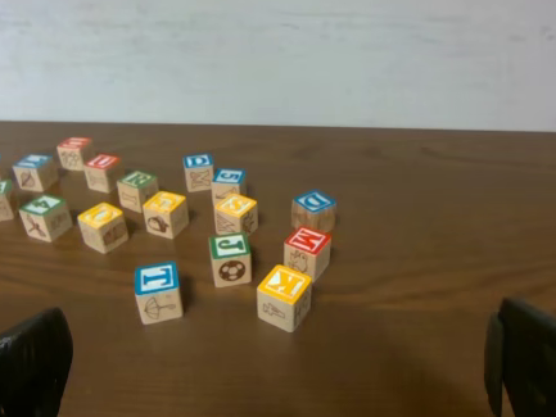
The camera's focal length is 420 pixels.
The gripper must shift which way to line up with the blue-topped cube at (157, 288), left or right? left
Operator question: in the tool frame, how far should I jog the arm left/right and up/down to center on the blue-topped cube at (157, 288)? 0.084 m left, then 0.113 m down
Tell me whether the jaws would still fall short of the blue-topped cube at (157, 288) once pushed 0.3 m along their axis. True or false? false
